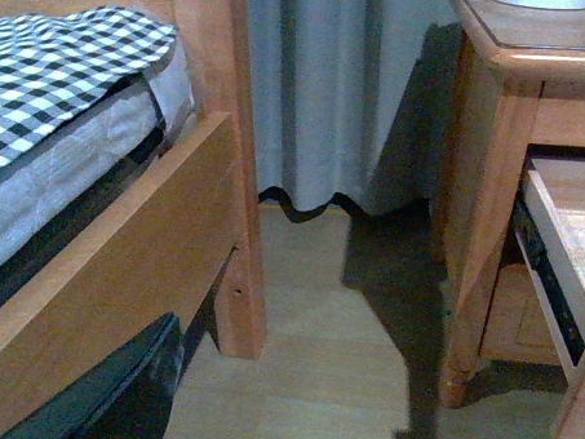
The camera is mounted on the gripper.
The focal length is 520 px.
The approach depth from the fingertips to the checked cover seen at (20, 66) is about 284 mm.
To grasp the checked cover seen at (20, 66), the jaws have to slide left.
